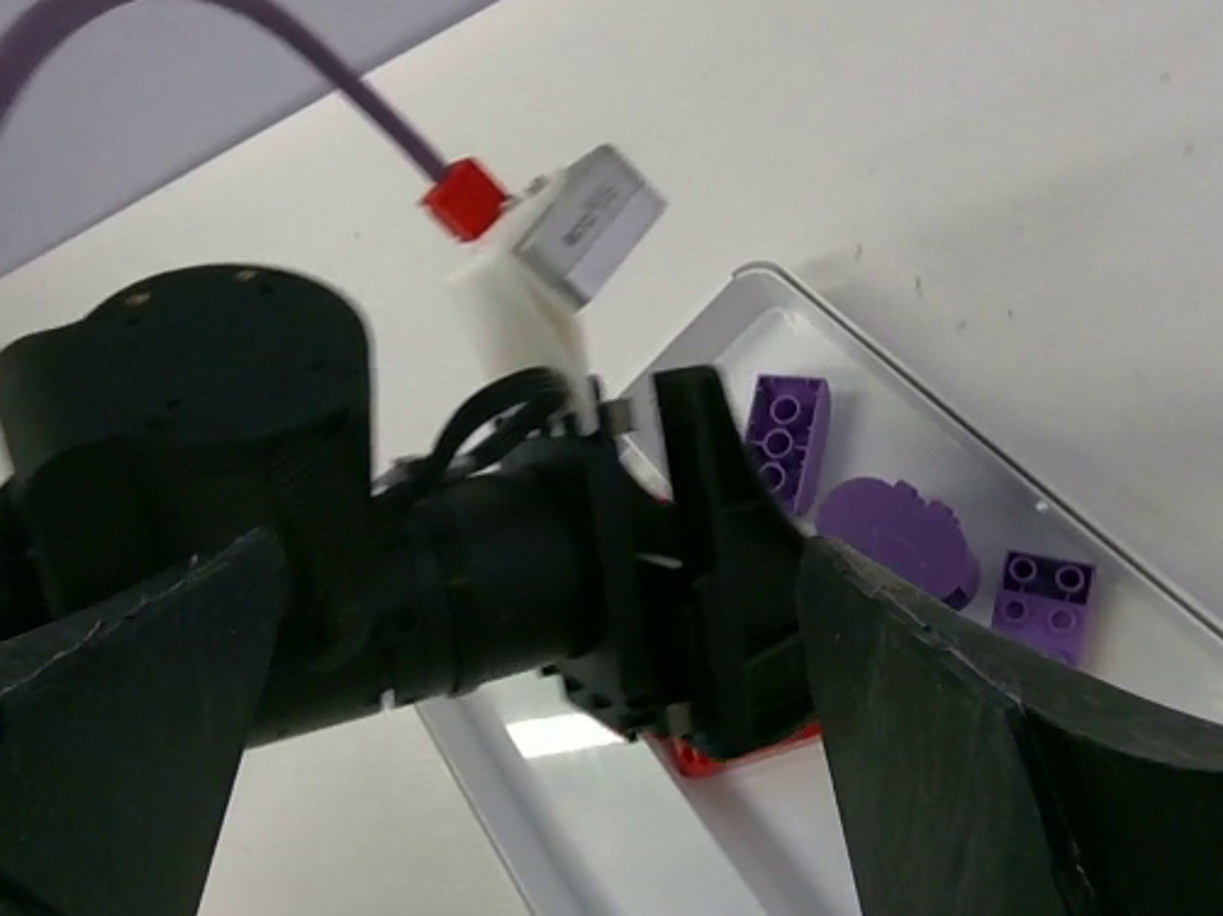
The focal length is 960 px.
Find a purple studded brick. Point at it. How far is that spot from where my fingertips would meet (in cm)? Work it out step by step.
Where the fingertips would meet: pixel (536, 560), depth: about 14.9 cm
Purple studded brick: pixel (883, 520), depth: about 37.9 cm
Ahead = object depth - fingertip depth = 37.9 - 14.9 = 23.0 cm
Right of the fingertips: about 12.9 cm
Down from the fingertips: about 1.3 cm
Distance = sqrt(ahead^2 + right^2 + down^2) = sqrt(23.0^2 + 12.9^2 + 1.3^2) = 26.4 cm
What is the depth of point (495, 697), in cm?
47.5
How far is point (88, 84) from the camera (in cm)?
71.1
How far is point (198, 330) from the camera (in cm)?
18.1
